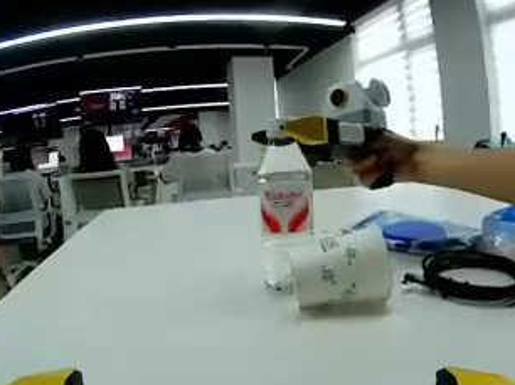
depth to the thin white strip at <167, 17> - 401.1 cm.
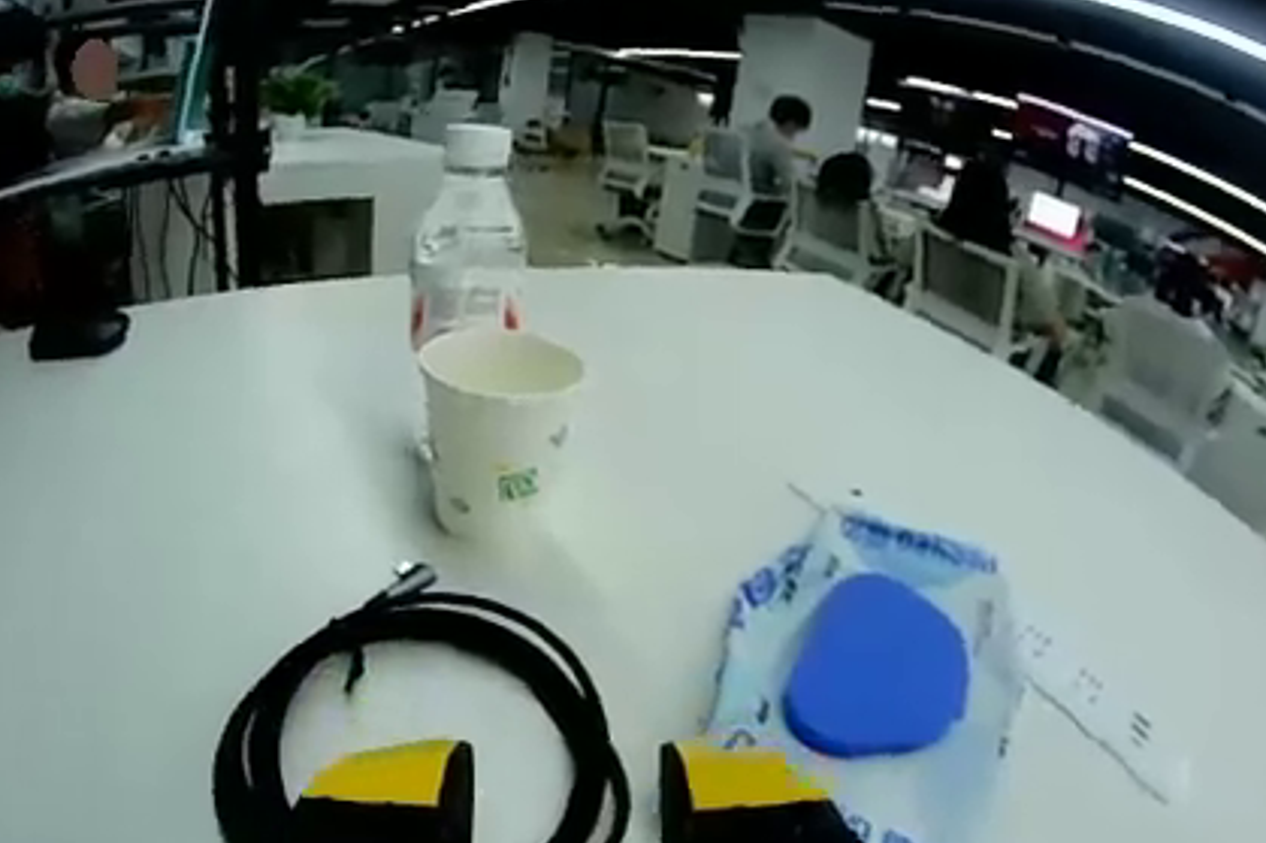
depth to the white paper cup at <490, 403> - 25.1 cm.
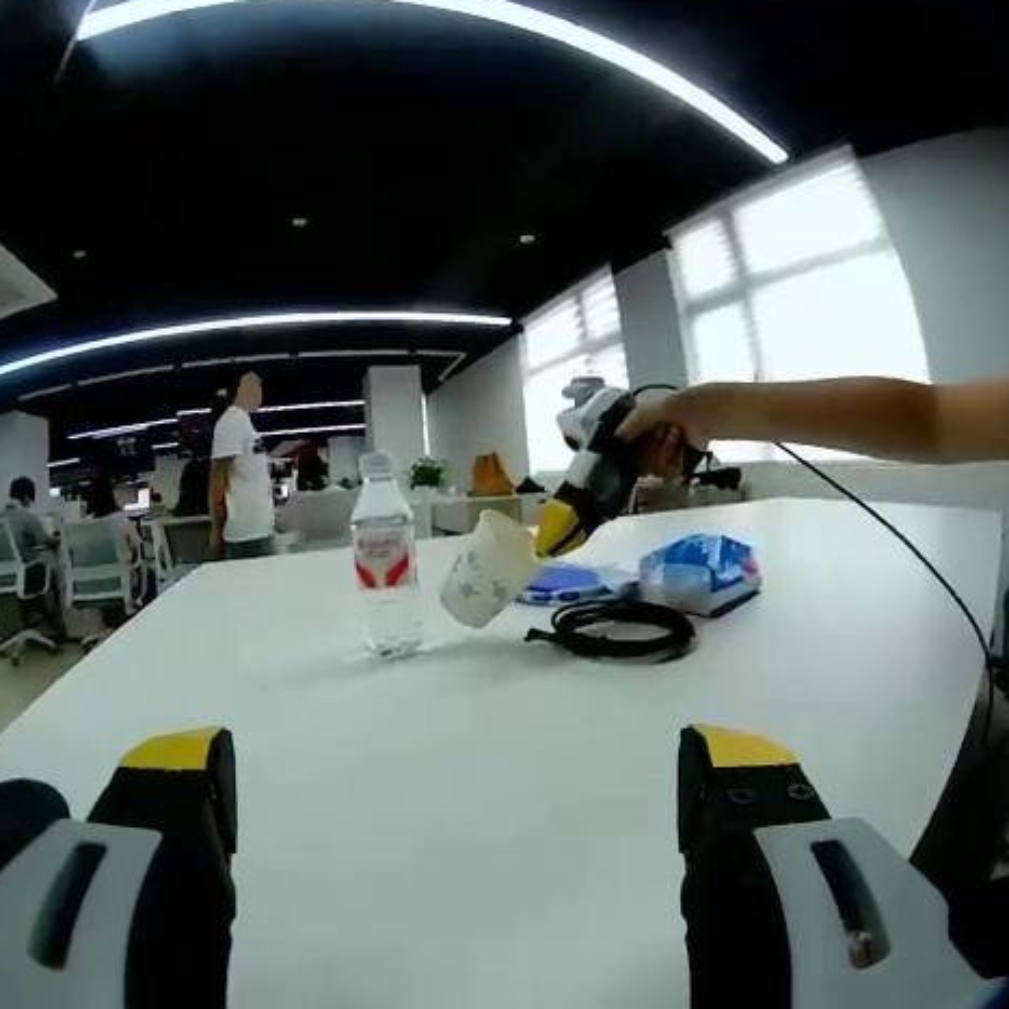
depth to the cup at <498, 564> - 38.3 cm.
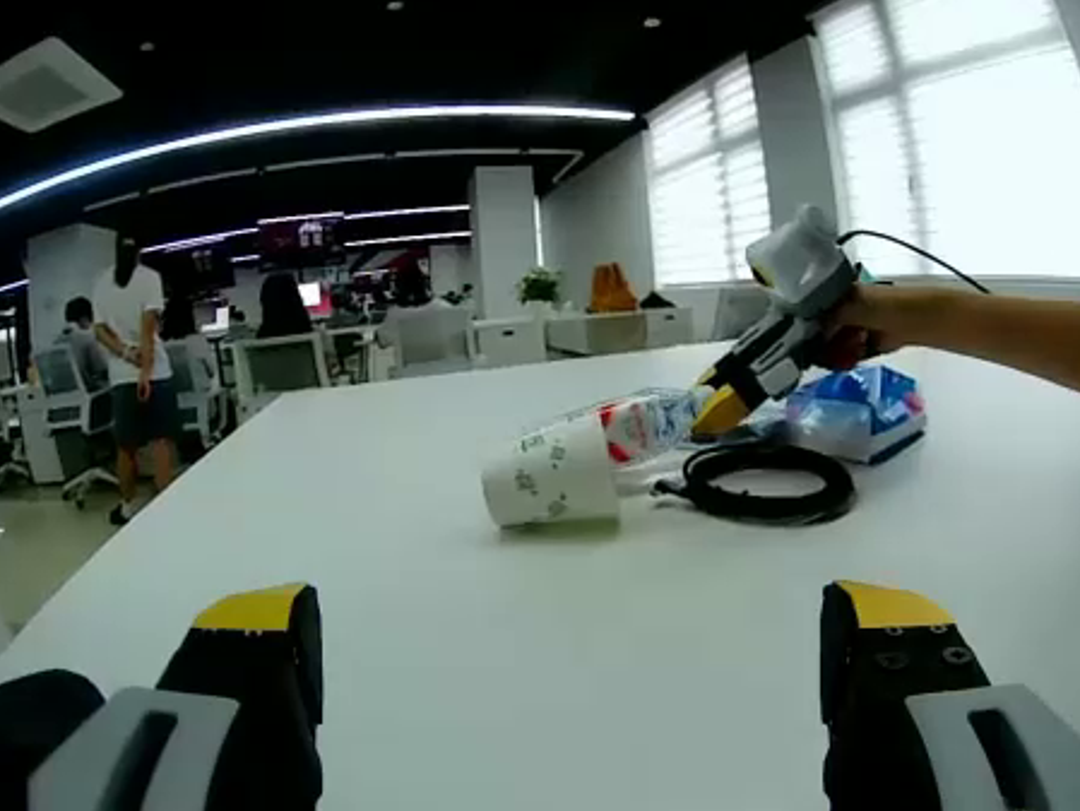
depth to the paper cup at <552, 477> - 32.0 cm.
